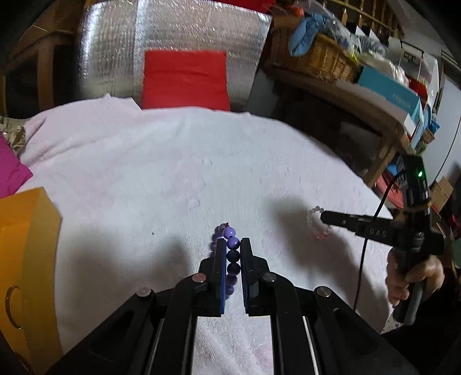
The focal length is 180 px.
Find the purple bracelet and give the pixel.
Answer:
(231, 252)

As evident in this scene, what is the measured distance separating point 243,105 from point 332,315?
43.87 inches

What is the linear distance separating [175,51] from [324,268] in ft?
3.206

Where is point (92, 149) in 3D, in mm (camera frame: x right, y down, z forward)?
(-333, -115, 318)

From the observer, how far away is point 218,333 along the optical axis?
0.139m

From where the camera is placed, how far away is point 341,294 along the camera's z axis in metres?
0.187

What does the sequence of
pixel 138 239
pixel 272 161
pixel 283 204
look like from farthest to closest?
pixel 272 161, pixel 283 204, pixel 138 239

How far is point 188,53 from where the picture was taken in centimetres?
62.5

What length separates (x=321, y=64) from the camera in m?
0.506

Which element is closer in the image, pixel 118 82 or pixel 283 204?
pixel 283 204

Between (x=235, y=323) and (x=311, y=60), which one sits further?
(x=311, y=60)

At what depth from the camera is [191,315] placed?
53 mm

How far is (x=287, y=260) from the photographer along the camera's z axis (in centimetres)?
21.7

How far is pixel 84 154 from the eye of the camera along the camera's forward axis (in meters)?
0.301

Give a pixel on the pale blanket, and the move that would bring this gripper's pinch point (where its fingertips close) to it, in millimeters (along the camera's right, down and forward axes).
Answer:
[173, 173], offset (-100, -78, 168)

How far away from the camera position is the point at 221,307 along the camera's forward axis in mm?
68

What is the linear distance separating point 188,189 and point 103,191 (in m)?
0.147

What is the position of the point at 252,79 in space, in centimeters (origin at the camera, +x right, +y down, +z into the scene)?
(12.4, -69.3, 85.7)

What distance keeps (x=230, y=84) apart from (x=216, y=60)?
19.0cm
